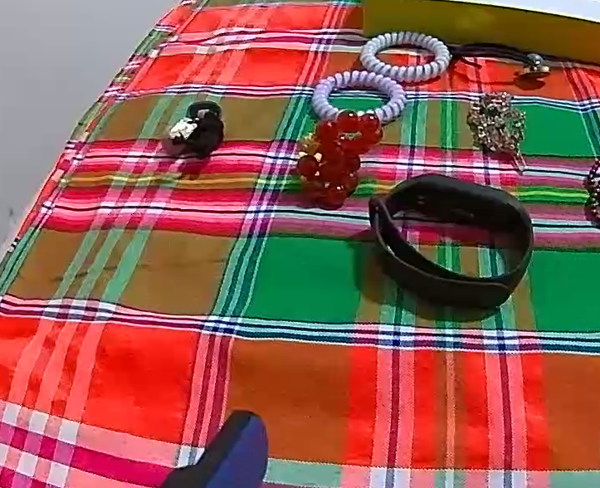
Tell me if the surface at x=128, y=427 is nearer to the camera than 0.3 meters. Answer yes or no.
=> Yes.
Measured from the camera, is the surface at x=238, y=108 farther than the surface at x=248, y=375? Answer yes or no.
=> Yes.
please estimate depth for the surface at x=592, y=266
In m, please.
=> 0.180 meters.
